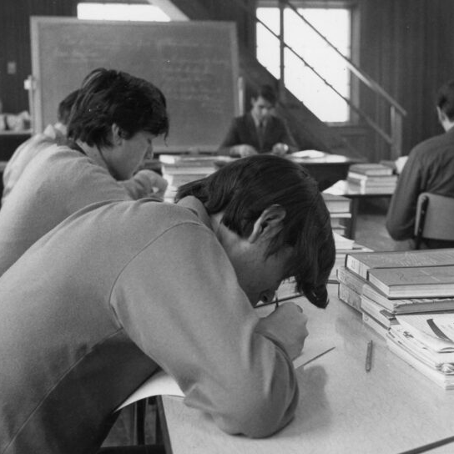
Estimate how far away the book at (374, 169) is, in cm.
363.9
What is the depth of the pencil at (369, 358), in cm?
111.8
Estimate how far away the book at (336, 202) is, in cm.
243.2
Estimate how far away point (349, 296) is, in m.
1.457
